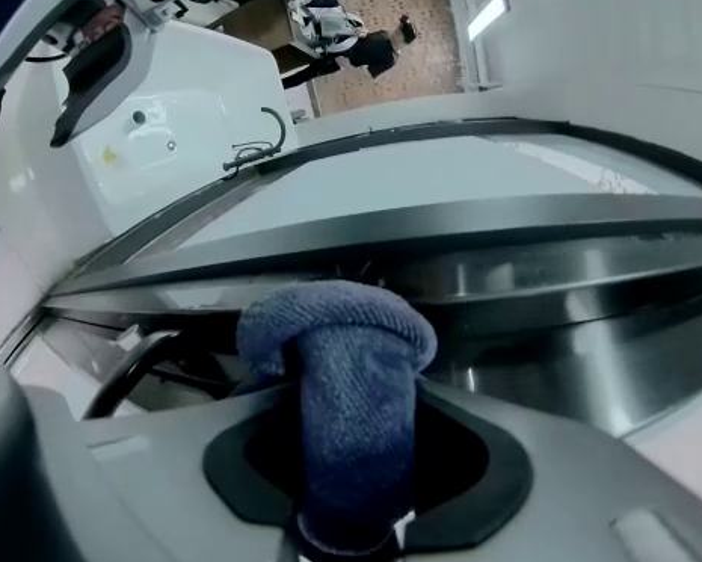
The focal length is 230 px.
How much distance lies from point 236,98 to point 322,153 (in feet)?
2.464

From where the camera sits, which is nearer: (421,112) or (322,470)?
(322,470)

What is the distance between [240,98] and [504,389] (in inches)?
77.58

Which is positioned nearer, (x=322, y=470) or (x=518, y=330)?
(x=322, y=470)

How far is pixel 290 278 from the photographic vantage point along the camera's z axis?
0.176 m

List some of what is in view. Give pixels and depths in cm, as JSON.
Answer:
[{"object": "cloth", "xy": [341, 375], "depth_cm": 8.0}]

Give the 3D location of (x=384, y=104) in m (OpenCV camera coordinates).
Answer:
(0.315, -1.808, 1.953)

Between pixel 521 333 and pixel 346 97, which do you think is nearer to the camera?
pixel 521 333

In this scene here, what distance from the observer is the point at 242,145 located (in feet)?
4.445

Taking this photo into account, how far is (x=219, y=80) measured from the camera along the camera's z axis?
3.657 ft

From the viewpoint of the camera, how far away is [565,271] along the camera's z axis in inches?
4.26

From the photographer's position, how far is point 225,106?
1263 millimetres

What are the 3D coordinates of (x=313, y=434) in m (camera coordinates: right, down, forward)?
(-0.015, 0.059, 0.079)

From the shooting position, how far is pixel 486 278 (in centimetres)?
12.4

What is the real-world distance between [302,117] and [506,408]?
11.699 feet

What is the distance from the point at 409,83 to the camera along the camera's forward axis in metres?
2.560

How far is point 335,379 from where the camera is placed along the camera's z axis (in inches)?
3.17

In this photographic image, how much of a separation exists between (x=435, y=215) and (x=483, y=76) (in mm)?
3695
